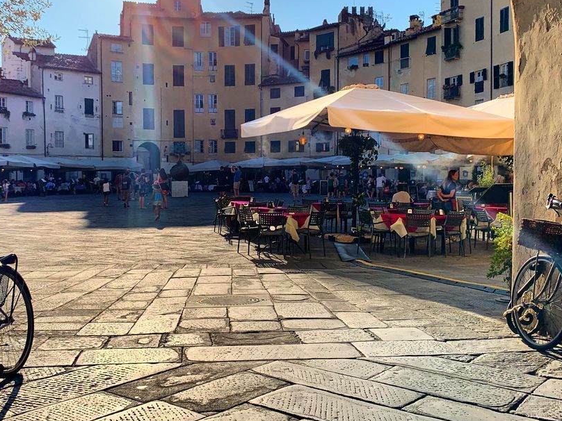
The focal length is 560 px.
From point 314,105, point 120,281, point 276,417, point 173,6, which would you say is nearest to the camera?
point 276,417

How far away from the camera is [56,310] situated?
5336mm

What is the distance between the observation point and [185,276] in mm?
7190

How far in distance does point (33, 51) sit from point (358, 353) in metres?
44.3

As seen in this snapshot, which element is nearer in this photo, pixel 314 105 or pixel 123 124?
pixel 314 105

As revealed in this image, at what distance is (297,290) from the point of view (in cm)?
635

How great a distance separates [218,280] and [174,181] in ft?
84.6

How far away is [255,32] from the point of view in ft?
152

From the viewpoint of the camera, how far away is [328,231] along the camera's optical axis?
12.0 metres

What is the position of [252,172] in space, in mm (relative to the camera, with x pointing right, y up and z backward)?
(-2347, 3085, -45207)

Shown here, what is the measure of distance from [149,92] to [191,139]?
17.3 ft

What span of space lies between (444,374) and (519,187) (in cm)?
194

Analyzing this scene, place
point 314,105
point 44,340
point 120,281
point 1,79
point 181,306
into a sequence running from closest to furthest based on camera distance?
point 44,340, point 181,306, point 120,281, point 314,105, point 1,79

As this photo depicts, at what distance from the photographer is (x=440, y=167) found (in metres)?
31.3

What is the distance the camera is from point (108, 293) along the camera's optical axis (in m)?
6.13

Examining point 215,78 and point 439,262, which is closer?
point 439,262

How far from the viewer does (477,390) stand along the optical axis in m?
3.32

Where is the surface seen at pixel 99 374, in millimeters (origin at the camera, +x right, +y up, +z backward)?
(-1152, -1034, -3541)

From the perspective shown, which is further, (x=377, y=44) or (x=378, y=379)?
(x=377, y=44)

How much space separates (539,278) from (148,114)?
44975 millimetres

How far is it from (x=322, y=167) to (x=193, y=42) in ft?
60.1

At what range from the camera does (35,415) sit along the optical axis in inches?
116

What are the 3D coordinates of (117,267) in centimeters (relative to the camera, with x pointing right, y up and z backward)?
(-235, -81, -805)
